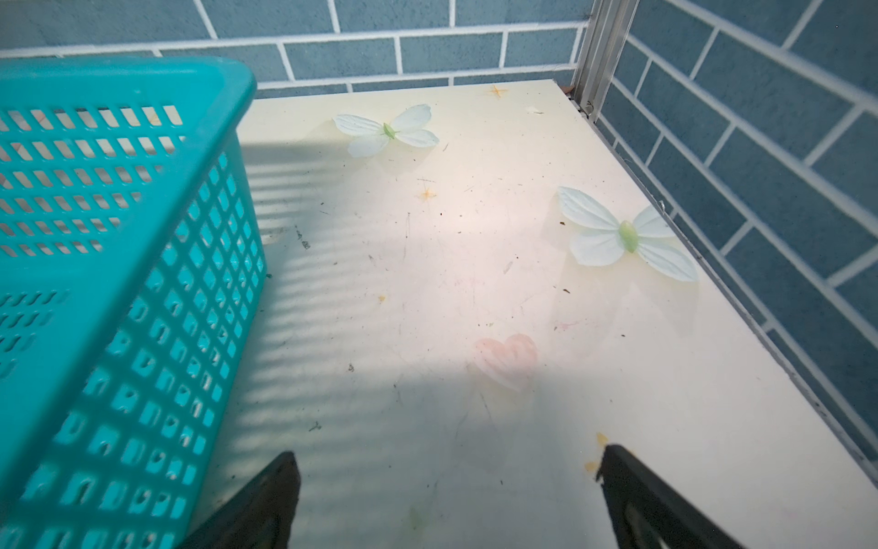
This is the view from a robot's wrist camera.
Query: need to line the fingers up with the teal plastic basket at (132, 258), which way, left or right?
Result: left
Query: In camera terms, does the TCP go up or down to point at the teal plastic basket at (132, 258)?
Result: up
Query: How far should the end effector advance along its axis to be level with the teal plastic basket at (132, 258)? No need to be exact.
Result: 10 mm
